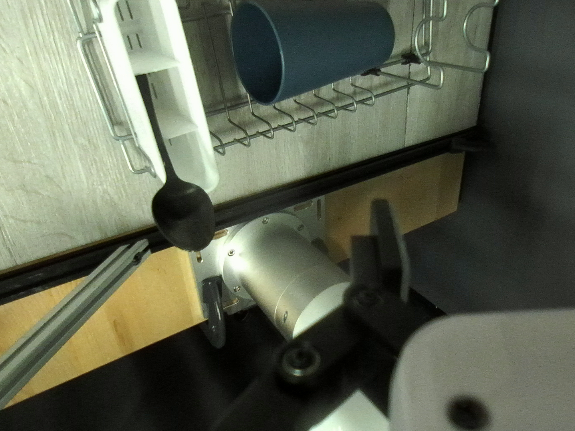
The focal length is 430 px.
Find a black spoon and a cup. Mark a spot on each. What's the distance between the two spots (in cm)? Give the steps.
Black spoon: pixel (182, 212), depth ≈ 29.9 cm
Cup: pixel (314, 42), depth ≈ 37.5 cm
Difference across the image ≈ 17.1 cm
Depth difference = 37.5 − 29.9 = 7.6 cm
Distance = √(difference across the image² + depth difference²) = √(17.1² + 7.6²) = 18.7 cm
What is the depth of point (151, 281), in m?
0.49
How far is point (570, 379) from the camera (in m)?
0.07
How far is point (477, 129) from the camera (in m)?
0.71
